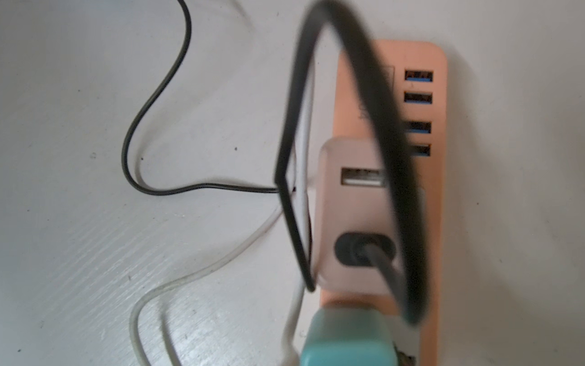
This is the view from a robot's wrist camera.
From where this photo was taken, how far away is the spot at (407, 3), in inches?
6.7 in
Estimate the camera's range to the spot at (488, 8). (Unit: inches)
6.4 in
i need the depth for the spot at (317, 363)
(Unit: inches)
3.0 in
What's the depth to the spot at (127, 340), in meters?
0.164 m
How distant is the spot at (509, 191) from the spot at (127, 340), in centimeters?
20.9 cm
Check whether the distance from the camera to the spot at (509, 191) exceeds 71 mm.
Yes
